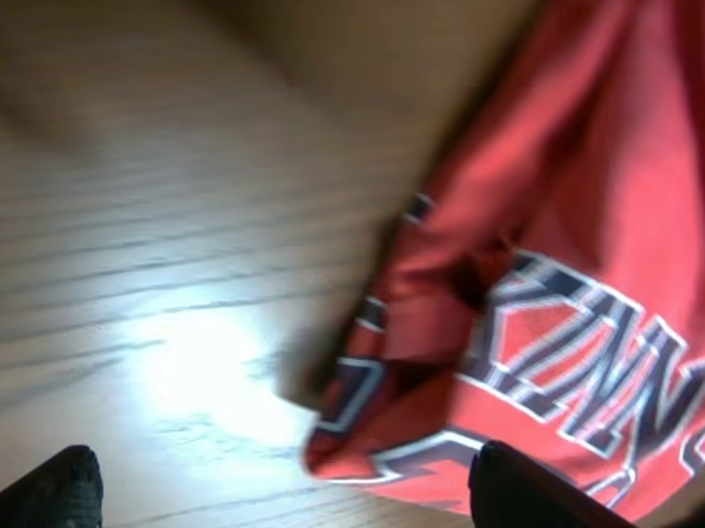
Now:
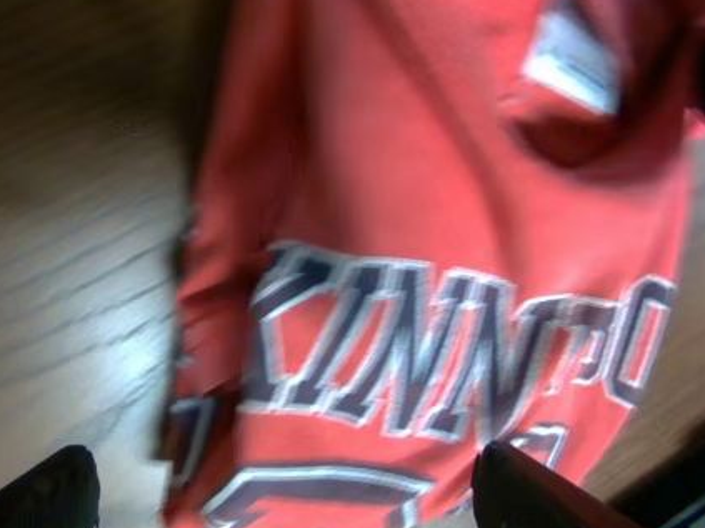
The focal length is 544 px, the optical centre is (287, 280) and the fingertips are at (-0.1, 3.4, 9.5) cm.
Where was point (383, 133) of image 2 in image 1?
[656, 193]
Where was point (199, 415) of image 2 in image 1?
[367, 376]
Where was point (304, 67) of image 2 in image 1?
[599, 115]
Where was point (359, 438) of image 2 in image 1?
[537, 433]
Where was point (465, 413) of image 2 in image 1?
[617, 437]
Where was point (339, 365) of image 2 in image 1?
[545, 368]
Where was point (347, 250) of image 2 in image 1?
[591, 276]
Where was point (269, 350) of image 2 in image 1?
[495, 337]
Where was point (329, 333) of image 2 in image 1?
[548, 340]
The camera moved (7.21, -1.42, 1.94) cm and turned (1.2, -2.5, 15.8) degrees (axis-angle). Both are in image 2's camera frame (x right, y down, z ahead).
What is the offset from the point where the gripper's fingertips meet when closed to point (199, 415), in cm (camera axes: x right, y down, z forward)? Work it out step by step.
In image 1: (367, 376)
Lens distortion: small
With the camera's turn undone = (367, 376) rotated by (-1.2, 2.5, -15.8) degrees = (417, 359)
Shift in x = 417 - 199 = 218 px
Pixels from centre = 417 - 287 = 130 px
Depth = (focal length * move right - pixels from centre * move ahead) / shift = (544 * 7.21 - 130 * 1.94) / 218 = (3922.24 - 252.2) / 218 = 3670.04 / 218 = 16.8 cm
Right of the camera = (x - centre x) * depth / focal length = (199 - 287) * 16.8 / 544 = -2.7 cm
Down from the camera = (y - centre y) * depth / focal length = (415 - 280) * 16.8 / 544 = 4.2 cm
Offset = (right, down, depth) - fingertips = (-2.7, 4.2, 16.8) - (-0.1, 3.4, 9.5) = (-2.6, 0.8, 7.3) cm
Between the fingers? no
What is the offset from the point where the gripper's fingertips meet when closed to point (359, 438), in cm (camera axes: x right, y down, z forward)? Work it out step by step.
In image 1: (537, 433)
Lens distortion: small
With the camera's turn undone = (537, 433) rotated by (-1.2, 2.5, -15.8) degrees = (602, 369)
Shift in x = 602 - 359 = 243 px
Pixels from centre = 602 - 287 = 315 px
Depth = (focal length * move right - pixels from centre * move ahead) / shift = (544 * 7.21 - 315 * 1.94) / 243 = (3922.24 - 611.1) / 243 = 3311.14 / 243 = 13.6 cm
Right of the camera = (x - centre x) * depth / focal length = (359 - 287) * 13.6 / 544 = 1.8 cm
Down from the camera = (y - centre y) * depth / focal length = (438 - 280) * 13.6 / 544 = 3.9 cm
Offset = (right, down, depth) - fingertips = (1.8, 3.9, 13.6) - (-0.1, 3.4, 9.5) = (1.9, 0.5, 4.1) cm
Between the fingers? no
